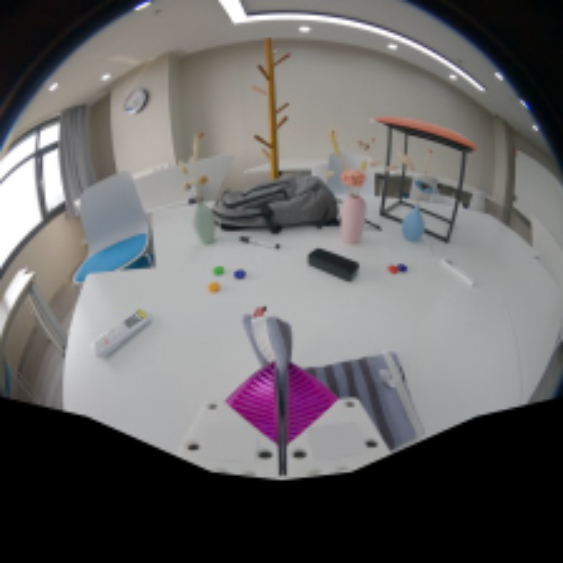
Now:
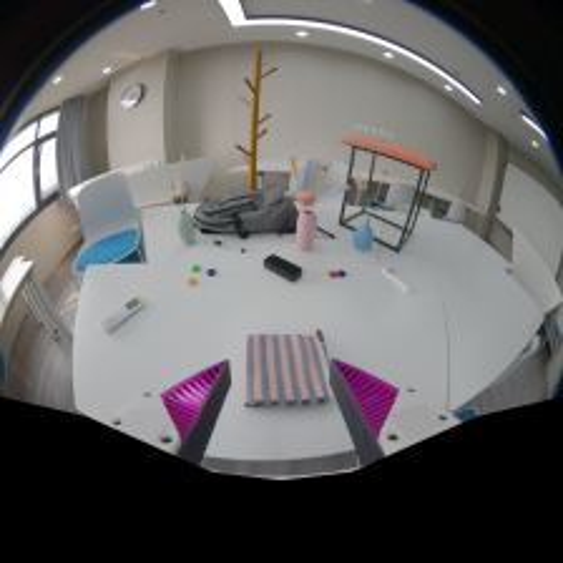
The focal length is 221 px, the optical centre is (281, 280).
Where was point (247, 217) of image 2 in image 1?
[278, 207]
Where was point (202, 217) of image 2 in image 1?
[222, 211]
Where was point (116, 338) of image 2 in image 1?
[113, 364]
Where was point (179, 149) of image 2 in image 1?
[191, 154]
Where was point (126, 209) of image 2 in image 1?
[134, 213]
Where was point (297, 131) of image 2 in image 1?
[313, 128]
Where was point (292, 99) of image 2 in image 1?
[304, 95]
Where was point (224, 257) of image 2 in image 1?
[255, 255]
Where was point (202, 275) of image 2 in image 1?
[227, 278]
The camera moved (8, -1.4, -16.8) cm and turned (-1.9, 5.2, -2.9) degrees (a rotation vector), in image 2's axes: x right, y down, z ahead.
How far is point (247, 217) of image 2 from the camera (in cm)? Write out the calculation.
Same point in image 1: (278, 207)
Lens distortion: small
With the camera's turn undone = (278, 207) rotated by (1.9, -5.2, 2.9) degrees = (262, 198)
Disparity in y = 198 - 217 = -19 px
Pixels from centre = 198 - 280 = -82 px
Depth = (focal length · move down - pixels from centre · move ahead) / disparity = (221 · (-1.4) - (-82) · (-16.8)) / (-19) = (-309.4 - 1377.6) / (-19) = -1687 / (-19) = 88.8 cm
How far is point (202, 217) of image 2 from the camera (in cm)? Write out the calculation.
Same point in image 1: (222, 211)
Lens distortion: too large to triangulate
Depth by eye ≈ 88.6 cm
